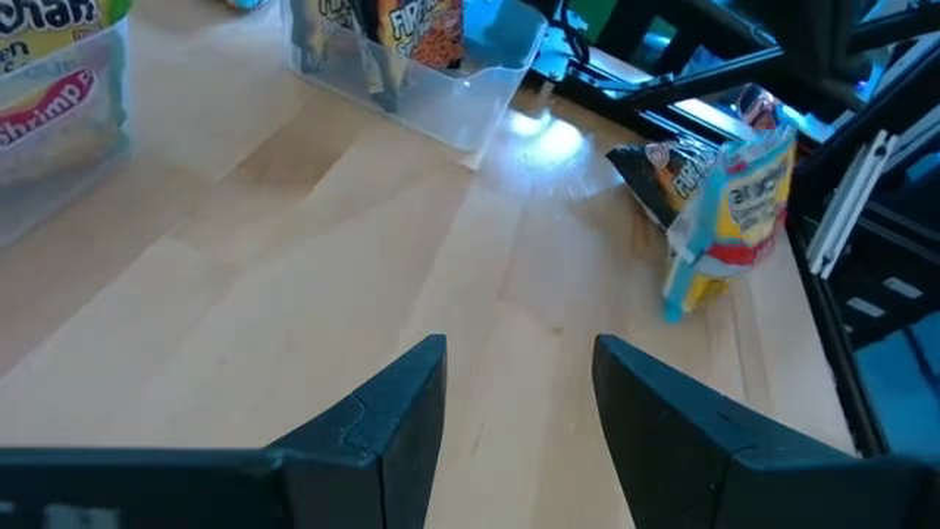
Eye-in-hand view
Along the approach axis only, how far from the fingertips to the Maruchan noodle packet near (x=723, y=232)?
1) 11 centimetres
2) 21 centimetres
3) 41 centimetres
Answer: 2) 21 centimetres
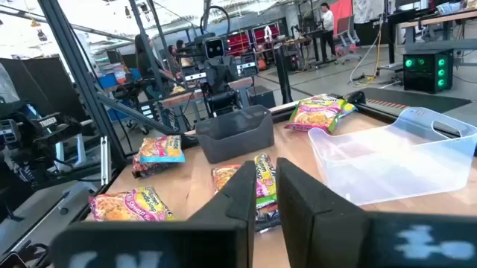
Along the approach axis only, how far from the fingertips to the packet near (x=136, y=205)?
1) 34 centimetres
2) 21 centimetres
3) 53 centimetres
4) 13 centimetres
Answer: 2) 21 centimetres
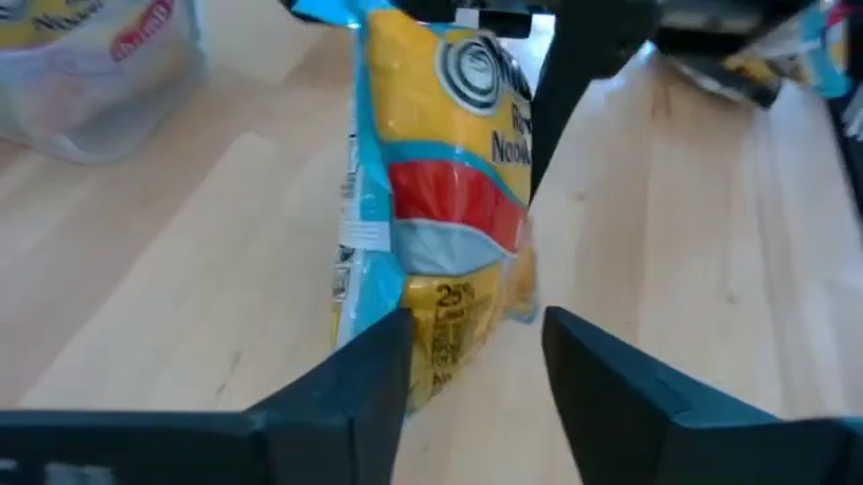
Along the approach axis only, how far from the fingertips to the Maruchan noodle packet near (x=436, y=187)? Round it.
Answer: 1 centimetre
